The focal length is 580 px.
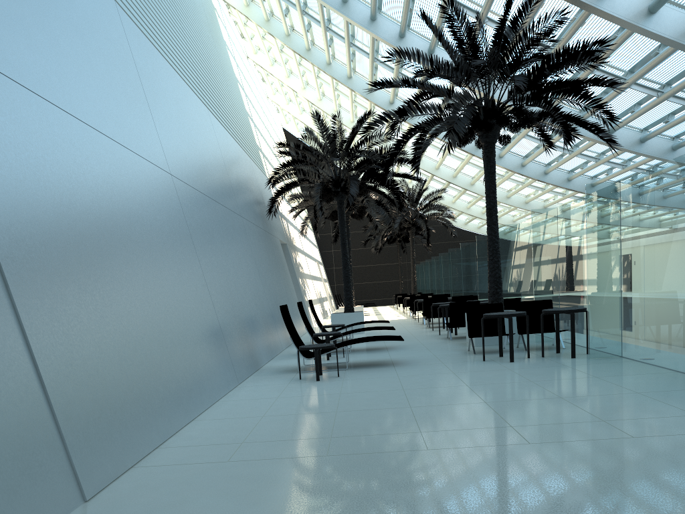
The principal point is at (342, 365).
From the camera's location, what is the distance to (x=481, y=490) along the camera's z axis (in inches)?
147

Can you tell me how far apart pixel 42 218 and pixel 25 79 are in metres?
1.38

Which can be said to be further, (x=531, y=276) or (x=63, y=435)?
(x=531, y=276)

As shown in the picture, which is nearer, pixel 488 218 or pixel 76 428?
pixel 76 428

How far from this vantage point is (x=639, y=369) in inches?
306

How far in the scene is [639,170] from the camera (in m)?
20.1

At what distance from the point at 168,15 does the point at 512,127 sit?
741cm

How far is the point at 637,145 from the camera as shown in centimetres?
1706

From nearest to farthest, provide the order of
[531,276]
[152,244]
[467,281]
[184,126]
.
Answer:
[152,244] → [184,126] → [531,276] → [467,281]

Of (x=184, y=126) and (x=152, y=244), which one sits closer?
(x=152, y=244)

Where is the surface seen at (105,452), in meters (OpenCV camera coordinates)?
(-1.82, 0.67, 4.48)

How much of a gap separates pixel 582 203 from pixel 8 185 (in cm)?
904

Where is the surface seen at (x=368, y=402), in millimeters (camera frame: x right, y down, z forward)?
(311, 436, 6874)

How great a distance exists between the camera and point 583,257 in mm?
10318

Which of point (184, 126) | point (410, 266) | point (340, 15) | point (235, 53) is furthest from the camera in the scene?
point (410, 266)

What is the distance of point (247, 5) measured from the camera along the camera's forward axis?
22.5 m

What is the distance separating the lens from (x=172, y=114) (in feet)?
32.1

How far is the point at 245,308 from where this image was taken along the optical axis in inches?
437

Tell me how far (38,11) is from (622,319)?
8.39 m

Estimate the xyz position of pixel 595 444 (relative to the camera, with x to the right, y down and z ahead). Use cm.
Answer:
(197, 62, 454)

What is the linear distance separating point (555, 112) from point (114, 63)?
746 cm

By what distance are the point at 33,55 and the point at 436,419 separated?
4997 millimetres

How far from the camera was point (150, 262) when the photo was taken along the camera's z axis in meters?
6.70
